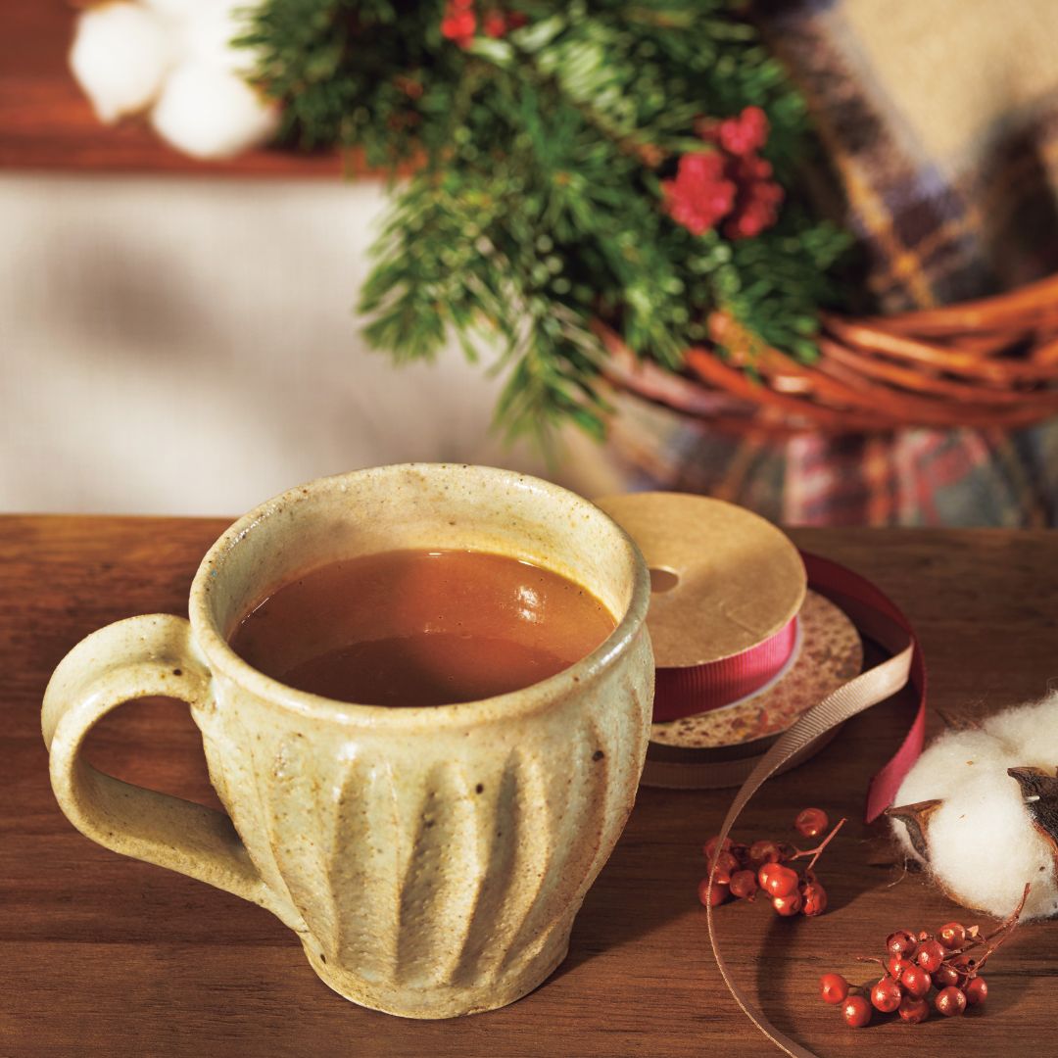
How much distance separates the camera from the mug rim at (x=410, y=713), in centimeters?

36.6 cm

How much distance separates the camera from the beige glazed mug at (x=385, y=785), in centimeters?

37.2 cm

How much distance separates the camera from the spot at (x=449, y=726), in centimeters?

36.7 cm

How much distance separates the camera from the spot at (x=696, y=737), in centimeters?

47.7 cm

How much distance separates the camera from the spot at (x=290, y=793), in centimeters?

37.9 cm

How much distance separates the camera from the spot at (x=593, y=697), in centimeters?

38.0 cm

